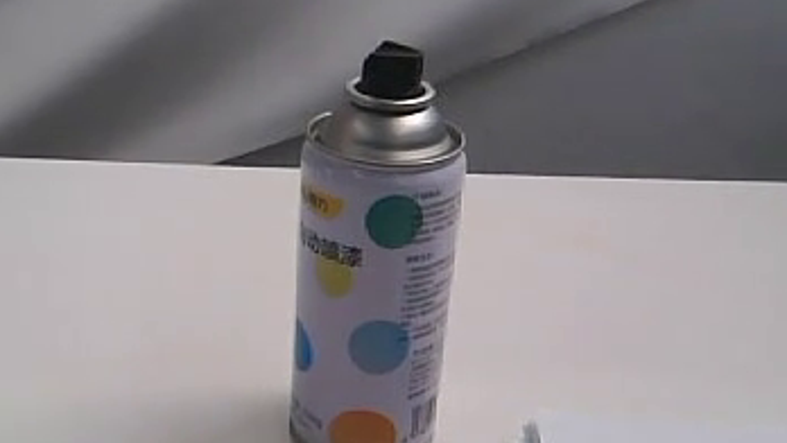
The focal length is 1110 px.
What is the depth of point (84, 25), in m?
0.897
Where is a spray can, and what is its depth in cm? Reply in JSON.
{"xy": [383, 163], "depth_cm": 37.5}
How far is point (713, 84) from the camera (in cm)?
97.3
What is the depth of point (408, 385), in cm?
41.8
